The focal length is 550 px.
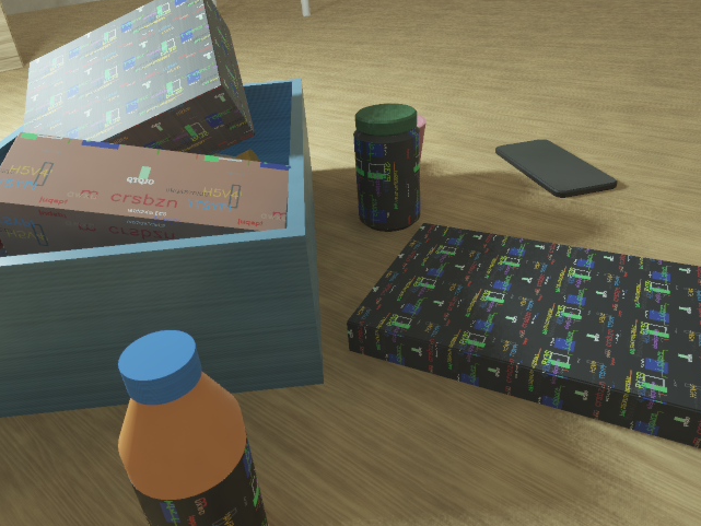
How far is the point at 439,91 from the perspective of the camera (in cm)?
101.5

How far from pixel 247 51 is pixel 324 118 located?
69.4 cm

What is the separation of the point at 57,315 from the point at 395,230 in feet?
1.082

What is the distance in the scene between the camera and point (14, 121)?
1054 mm

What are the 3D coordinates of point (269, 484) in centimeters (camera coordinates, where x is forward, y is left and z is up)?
(32.5, 4.7, -13.0)

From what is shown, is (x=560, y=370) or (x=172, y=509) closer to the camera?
(x=172, y=509)

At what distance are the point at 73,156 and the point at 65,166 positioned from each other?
1.1 centimetres

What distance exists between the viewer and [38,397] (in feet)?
1.242

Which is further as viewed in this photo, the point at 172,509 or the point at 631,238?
the point at 631,238

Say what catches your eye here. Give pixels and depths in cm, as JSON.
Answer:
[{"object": "phone", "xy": [556, 168], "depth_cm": 66.0}, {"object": "book", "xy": [559, 329], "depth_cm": 38.3}, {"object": "jar", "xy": [387, 166], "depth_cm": 53.1}, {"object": "box", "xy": [145, 81], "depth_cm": 47.6}]

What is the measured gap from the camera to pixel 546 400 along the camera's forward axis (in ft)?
1.183

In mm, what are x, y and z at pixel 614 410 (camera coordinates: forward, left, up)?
(341, -160, -89)

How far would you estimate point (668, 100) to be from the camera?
875 mm

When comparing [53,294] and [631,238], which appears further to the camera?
[631,238]

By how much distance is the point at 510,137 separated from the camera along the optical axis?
786 millimetres

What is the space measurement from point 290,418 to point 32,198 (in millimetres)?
224

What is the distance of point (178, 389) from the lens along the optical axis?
0.704ft

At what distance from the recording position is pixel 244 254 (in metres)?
0.333
